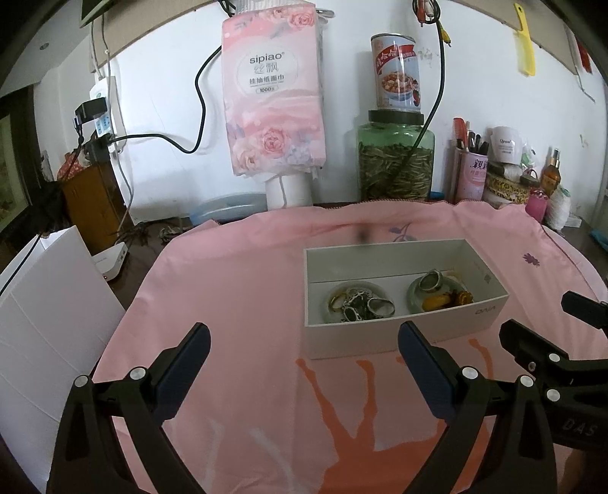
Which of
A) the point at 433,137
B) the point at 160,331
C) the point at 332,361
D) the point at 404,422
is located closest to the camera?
the point at 404,422

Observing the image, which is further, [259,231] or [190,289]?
[259,231]

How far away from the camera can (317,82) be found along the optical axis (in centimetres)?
22.7

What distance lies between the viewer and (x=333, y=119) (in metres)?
0.336

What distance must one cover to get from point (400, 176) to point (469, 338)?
231mm

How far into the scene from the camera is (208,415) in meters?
0.142

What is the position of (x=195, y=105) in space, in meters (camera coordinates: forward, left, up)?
(0.319, 0.197, 0.274)

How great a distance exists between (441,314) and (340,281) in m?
0.118

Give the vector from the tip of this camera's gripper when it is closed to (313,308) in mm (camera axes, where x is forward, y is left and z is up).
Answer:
(92, -8, -14)

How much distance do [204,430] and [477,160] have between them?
0.491 m

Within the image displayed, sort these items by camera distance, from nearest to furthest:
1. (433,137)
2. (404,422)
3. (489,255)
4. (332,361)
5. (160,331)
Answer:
(404,422)
(332,361)
(160,331)
(489,255)
(433,137)

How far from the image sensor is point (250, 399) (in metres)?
0.155

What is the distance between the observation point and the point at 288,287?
251 millimetres

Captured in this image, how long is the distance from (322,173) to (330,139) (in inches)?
2.51

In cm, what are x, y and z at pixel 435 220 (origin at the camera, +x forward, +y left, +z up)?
(31.6, -20.0, 5.8)

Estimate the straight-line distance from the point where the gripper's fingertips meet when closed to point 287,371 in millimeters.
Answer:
73

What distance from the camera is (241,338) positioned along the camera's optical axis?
203mm

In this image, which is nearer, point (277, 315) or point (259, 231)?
point (277, 315)

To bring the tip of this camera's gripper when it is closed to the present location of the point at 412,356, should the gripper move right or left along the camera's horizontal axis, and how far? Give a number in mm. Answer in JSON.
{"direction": "right", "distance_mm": 48}

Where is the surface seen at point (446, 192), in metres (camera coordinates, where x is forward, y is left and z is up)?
(0.379, -0.274, 0.128)

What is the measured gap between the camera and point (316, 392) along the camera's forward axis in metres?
0.157

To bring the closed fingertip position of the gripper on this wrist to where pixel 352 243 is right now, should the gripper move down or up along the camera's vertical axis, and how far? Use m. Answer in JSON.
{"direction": "up", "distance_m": 0.054}

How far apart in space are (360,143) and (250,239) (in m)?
0.211

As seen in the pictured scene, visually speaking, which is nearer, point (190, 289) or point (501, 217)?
point (190, 289)

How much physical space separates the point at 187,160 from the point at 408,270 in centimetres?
43.1

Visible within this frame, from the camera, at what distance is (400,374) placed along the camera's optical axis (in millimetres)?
159

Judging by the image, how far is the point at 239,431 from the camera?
0.133 m
